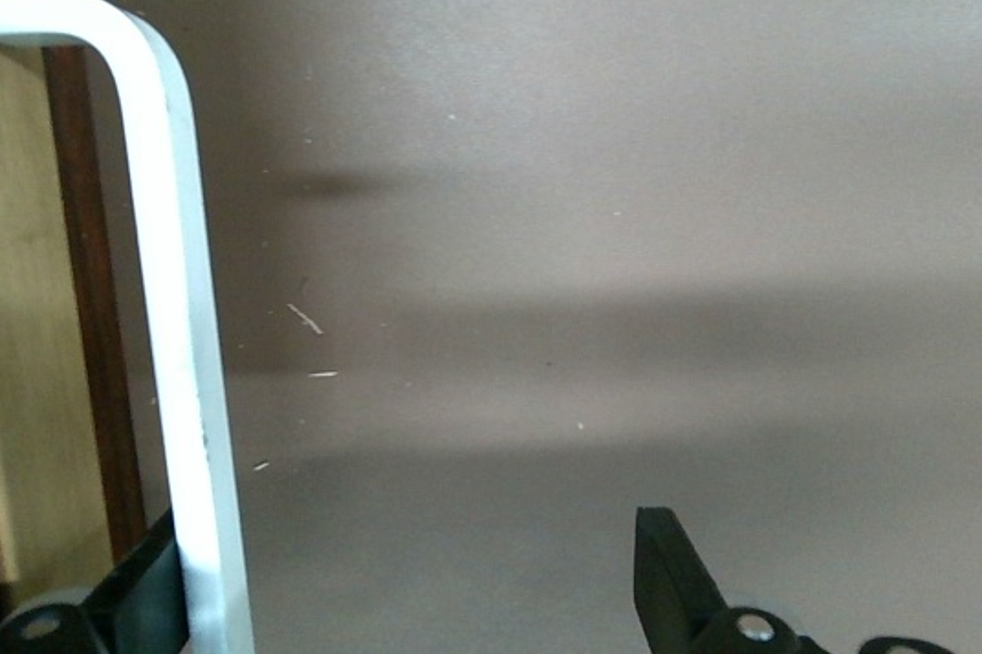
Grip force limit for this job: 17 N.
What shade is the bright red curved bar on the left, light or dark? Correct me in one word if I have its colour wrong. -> White
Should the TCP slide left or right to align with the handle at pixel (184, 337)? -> Left, judging by the image.
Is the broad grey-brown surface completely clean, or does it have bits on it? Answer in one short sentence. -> It has a few small pale slivers and specks scattered on it.
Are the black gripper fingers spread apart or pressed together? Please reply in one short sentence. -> The gripper is open, with its fingers spread wide apart.
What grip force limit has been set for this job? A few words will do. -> 17 N
